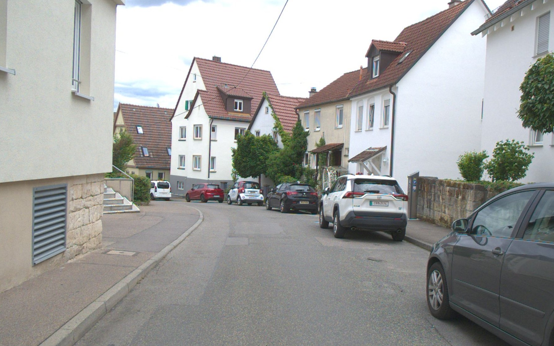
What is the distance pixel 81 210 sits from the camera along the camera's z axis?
8097mm

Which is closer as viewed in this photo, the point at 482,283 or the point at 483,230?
the point at 482,283

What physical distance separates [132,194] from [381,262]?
14511mm

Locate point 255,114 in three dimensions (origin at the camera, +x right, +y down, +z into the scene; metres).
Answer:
(-1.78, -4.70, 42.15)

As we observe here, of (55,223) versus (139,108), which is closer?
(55,223)

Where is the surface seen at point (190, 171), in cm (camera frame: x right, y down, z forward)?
(-856, -18, 4977)

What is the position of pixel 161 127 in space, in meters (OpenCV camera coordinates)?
(-13.88, -5.23, 60.41)

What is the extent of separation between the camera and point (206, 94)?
160 feet

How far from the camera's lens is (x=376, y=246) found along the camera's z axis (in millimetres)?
11910

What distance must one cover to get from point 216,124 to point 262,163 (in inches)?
457

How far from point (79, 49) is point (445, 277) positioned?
6323mm

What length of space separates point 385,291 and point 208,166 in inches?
1629

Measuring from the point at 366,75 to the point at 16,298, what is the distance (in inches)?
1037

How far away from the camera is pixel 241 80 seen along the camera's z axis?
5346 centimetres

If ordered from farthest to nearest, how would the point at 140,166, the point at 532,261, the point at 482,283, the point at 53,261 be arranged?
the point at 140,166
the point at 53,261
the point at 482,283
the point at 532,261

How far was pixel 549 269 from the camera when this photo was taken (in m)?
3.76

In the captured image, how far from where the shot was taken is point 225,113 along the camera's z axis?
160 feet

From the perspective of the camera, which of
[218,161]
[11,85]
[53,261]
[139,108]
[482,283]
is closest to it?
[482,283]

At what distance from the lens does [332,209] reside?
1433cm

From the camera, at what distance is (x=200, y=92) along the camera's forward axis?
48.3 m

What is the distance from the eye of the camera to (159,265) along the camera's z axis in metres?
8.42

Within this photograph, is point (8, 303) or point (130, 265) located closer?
point (8, 303)

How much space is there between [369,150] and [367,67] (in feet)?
35.7
